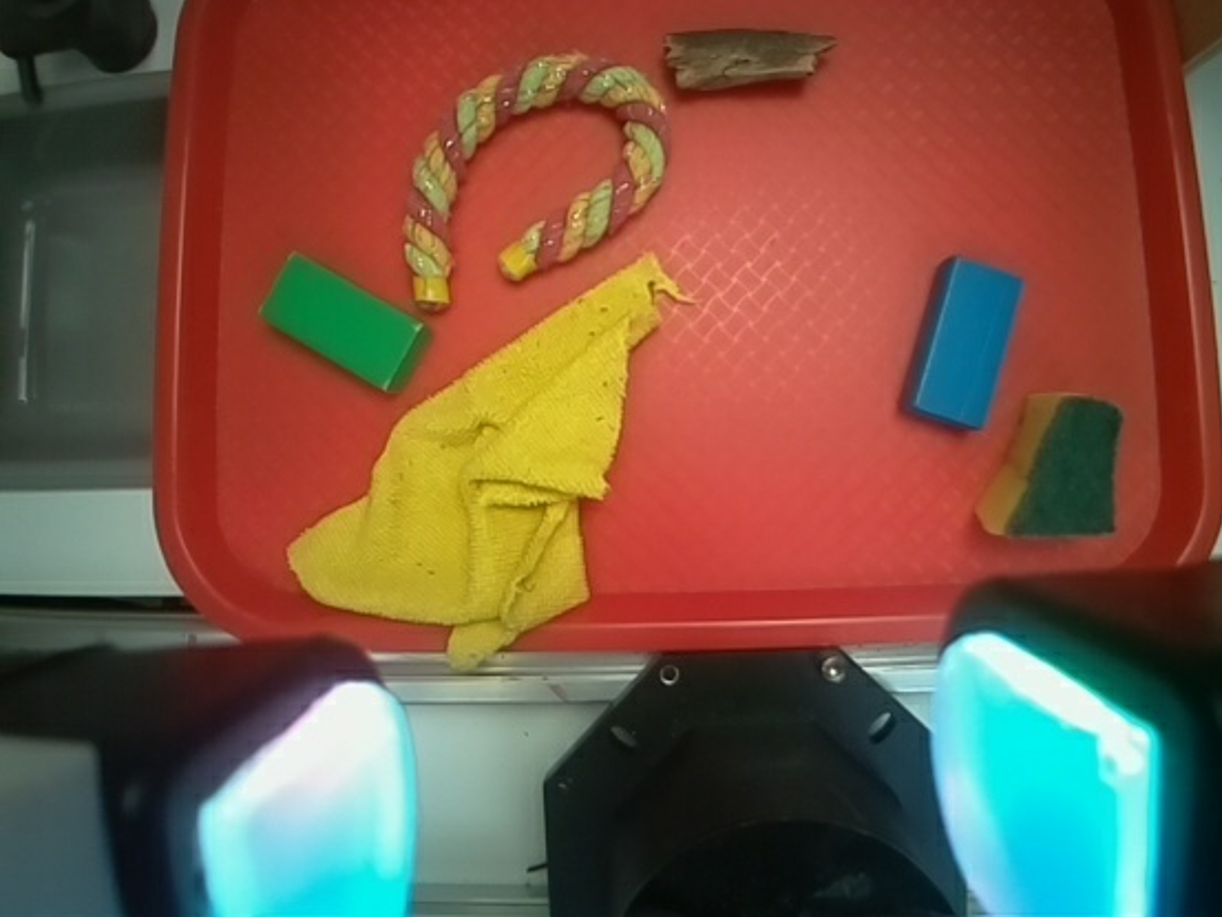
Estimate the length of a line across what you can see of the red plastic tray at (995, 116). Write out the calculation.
Physical size ≈ 42.6 cm
Edge pixels: (161, 280), (1204, 251)
Size in the image = √((1204 − 161)² + (280 − 251)²) = 1043 px
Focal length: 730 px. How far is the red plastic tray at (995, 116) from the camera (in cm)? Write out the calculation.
Distance = focal length × physical size / size in the image = 730 × 42.6 / 1043 = 29.8 cm
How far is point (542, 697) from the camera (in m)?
0.291
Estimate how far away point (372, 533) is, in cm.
28.0
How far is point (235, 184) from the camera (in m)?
0.299
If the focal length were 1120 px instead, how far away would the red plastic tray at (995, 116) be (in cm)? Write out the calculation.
Distance = focal length × physical size / size in the image = 1120 × 42.6 / 1043 = 45.7 cm
